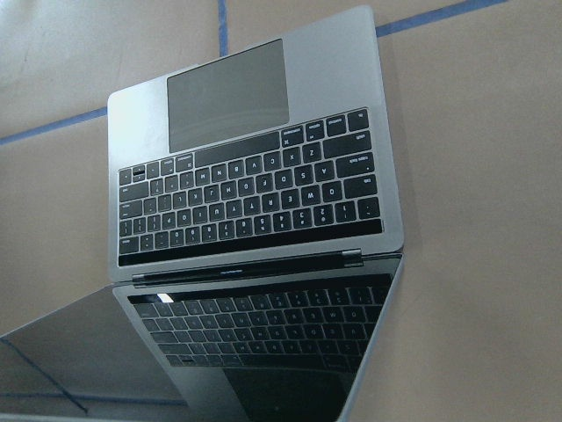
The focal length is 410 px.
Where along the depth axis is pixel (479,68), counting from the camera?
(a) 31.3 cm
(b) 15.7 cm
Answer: (a)
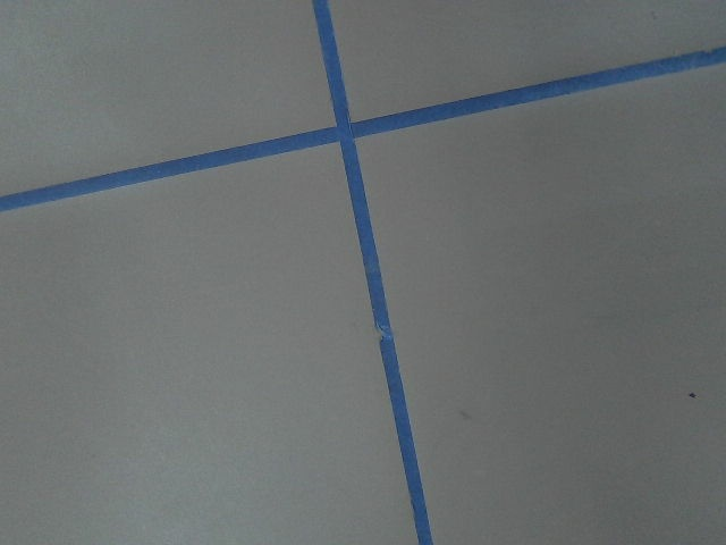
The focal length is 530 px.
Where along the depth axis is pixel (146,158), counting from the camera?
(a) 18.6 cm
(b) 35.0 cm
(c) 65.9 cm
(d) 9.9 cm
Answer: (b)
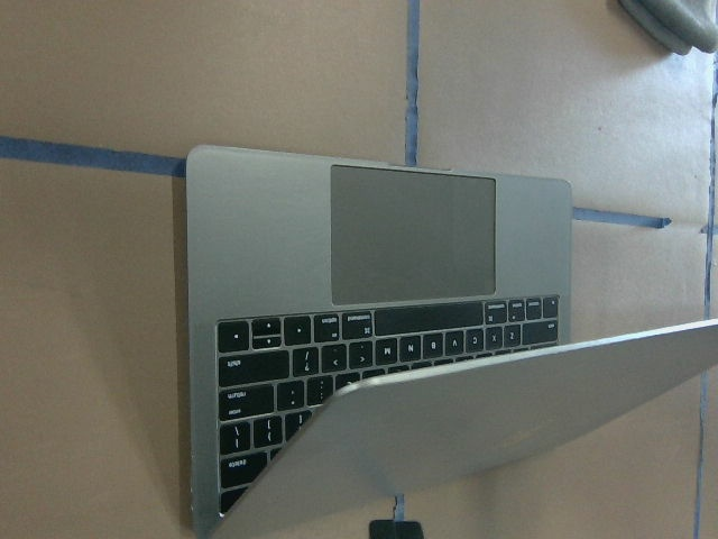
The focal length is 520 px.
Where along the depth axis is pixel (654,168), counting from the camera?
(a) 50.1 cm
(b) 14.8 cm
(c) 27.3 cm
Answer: (a)
